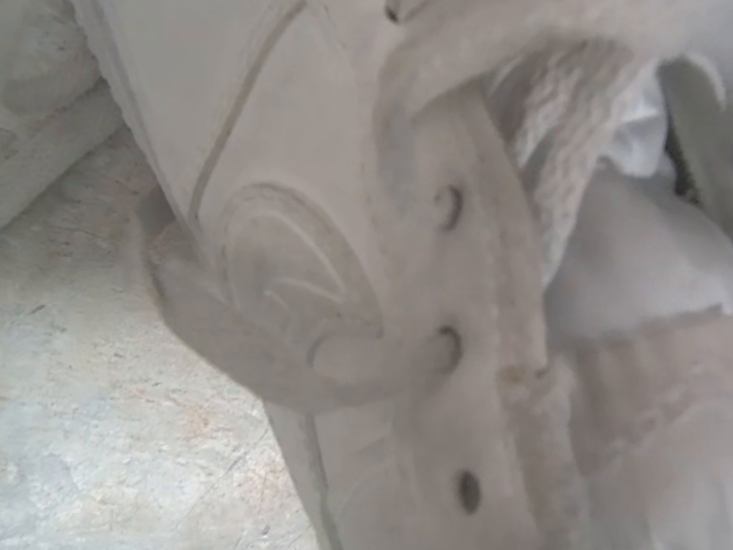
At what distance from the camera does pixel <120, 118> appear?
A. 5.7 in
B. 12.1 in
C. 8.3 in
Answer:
A
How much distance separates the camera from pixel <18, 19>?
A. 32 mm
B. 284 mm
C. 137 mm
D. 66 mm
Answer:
C
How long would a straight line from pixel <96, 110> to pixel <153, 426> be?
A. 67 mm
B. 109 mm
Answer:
A
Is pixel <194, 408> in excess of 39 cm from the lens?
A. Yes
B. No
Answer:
B
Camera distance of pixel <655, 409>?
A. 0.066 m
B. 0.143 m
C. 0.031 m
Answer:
A
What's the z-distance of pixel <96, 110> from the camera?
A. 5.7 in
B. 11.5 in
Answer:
A
